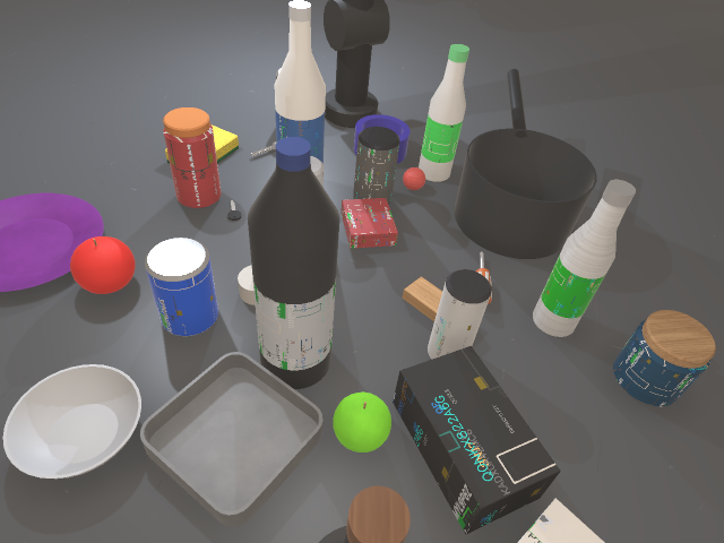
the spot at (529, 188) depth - 0.973 metres.
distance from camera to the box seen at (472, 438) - 0.552 metres.
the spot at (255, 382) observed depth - 0.652 metres.
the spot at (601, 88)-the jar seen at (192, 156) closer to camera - The jar seen at (192, 156).
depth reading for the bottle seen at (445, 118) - 0.892 metres.
